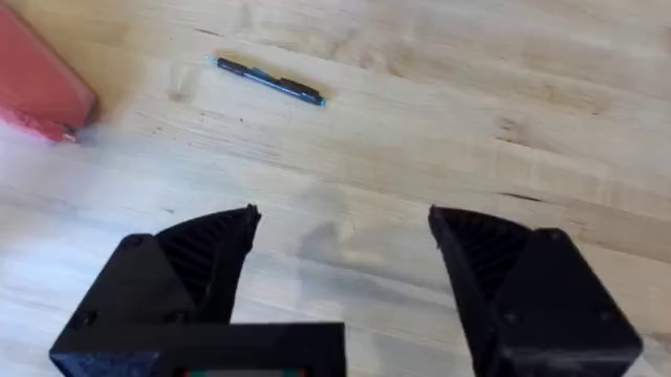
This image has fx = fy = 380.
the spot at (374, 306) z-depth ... 41.5 cm.
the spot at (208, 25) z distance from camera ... 44.8 cm.
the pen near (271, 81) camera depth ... 43.8 cm.
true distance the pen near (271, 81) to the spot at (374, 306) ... 27.7 cm.
